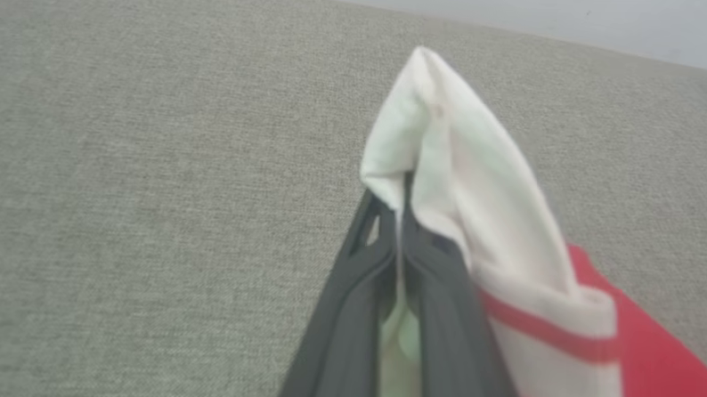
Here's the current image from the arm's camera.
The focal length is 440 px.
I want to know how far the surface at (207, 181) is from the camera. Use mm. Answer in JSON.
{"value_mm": 195}
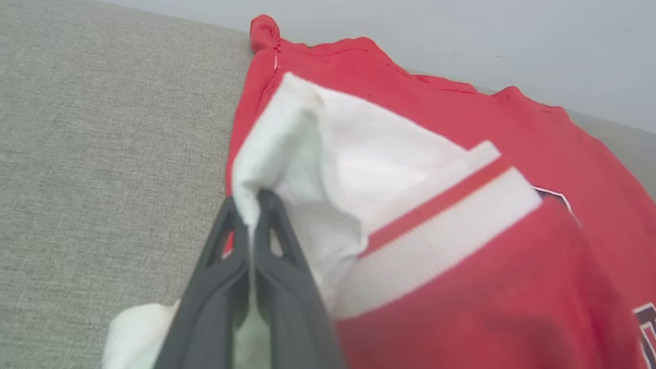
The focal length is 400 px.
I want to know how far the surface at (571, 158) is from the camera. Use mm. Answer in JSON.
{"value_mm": 365}
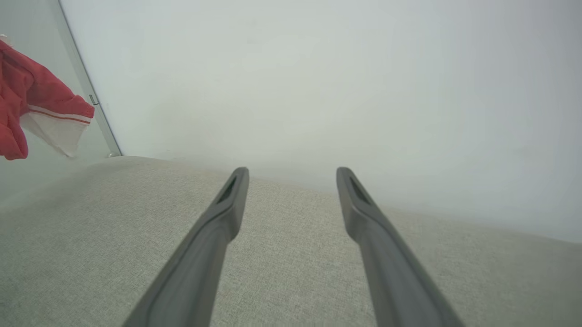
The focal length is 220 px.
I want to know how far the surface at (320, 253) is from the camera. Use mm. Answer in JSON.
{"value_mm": 273}
